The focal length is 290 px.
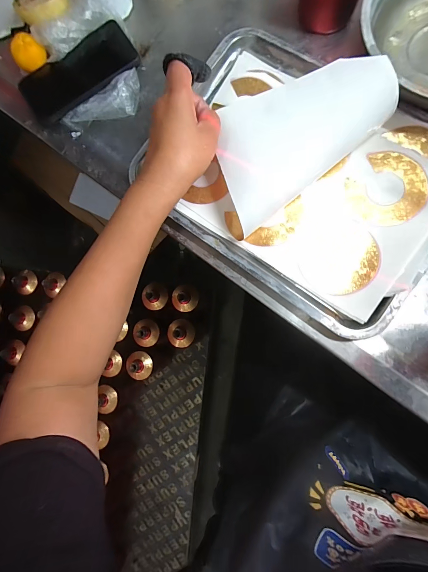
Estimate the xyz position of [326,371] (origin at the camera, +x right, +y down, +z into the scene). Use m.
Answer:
(0.173, 0.131, 0.445)

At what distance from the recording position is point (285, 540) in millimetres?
204

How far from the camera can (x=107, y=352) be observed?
29.3 centimetres

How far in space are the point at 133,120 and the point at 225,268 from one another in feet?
0.801

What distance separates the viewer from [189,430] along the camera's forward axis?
920 mm

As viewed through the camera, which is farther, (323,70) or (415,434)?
(415,434)

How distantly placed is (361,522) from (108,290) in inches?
11.65

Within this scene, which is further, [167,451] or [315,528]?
[167,451]

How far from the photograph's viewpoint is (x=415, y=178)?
12.66 inches

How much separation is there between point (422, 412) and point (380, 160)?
0.903ft

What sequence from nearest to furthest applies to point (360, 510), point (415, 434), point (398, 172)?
point (360, 510) < point (398, 172) < point (415, 434)

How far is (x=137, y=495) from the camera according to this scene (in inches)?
36.93

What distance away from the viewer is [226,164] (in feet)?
1.025

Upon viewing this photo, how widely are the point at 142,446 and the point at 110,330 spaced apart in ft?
2.686

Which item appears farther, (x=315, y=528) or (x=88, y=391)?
(x=88, y=391)

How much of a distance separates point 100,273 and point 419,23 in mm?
457

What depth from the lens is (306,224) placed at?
336 millimetres

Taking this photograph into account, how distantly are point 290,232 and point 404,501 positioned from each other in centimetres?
29.5

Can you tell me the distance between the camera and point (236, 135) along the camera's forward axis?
312mm

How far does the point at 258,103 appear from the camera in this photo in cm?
31.1

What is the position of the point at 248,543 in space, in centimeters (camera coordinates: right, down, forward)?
(2.4, 17.7, 19.8)

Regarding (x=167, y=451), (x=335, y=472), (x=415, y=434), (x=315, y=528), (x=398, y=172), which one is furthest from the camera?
(x=167, y=451)

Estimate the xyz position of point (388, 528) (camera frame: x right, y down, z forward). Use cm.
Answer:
(14.9, 20.6, 24.6)
